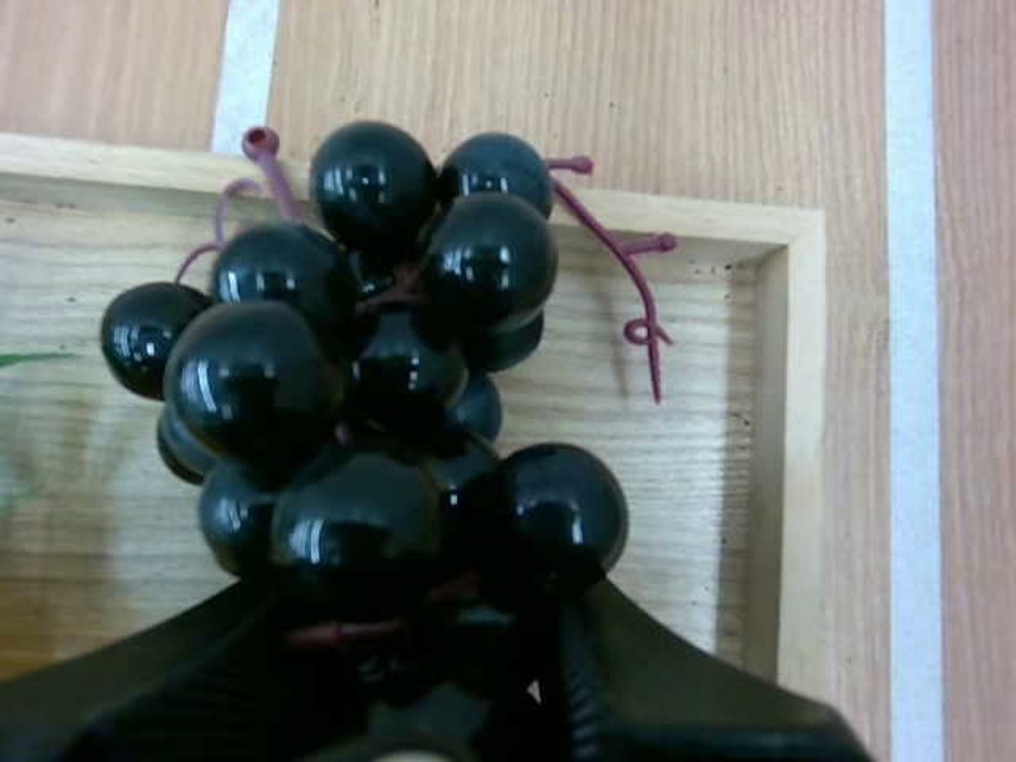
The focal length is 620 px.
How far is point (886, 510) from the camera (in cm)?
14.1
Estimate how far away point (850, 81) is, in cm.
15.0
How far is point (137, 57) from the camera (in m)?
0.146
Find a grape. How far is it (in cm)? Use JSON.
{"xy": [146, 318], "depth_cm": 8.8}
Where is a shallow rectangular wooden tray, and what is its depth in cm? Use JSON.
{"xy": [721, 467], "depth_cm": 13.2}
